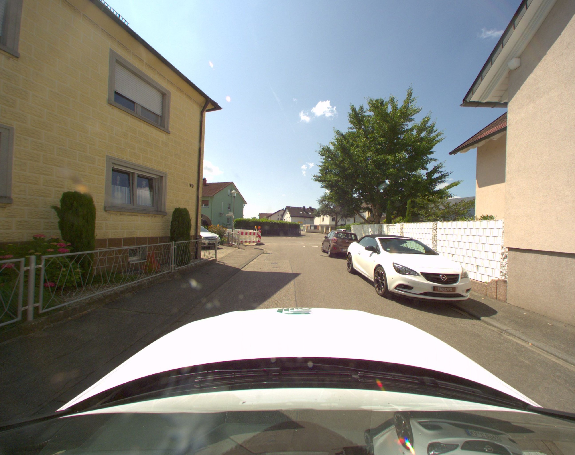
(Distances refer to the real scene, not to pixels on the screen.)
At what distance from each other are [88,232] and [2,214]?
1313 mm

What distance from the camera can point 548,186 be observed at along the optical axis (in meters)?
4.15

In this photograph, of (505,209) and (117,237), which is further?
(117,237)

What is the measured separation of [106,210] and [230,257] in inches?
202

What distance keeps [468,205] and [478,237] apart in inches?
208

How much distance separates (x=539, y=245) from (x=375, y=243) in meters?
3.11

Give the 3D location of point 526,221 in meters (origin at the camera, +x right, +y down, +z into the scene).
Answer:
(4.92, -0.10, 4.49)

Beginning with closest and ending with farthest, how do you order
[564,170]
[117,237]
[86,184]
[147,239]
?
[564,170]
[86,184]
[117,237]
[147,239]

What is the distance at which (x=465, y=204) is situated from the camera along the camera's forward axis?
1044 cm

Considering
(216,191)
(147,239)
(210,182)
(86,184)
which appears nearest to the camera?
(86,184)

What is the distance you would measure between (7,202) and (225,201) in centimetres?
3699

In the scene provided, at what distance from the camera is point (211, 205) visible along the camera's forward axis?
3712 centimetres

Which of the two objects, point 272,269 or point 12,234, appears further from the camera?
point 272,269

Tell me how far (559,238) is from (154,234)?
10.1m

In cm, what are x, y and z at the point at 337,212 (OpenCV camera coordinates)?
(1223, -350, 5704)

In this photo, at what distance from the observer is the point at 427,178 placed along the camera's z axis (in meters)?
14.6

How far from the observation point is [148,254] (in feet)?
20.8

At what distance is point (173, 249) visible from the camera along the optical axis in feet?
24.0

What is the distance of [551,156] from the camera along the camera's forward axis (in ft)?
13.5

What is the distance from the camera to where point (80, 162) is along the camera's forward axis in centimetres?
529

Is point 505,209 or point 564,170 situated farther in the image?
point 505,209

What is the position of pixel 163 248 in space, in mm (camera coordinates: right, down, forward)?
(-4511, 783, 7565)

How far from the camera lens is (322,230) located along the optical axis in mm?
58790
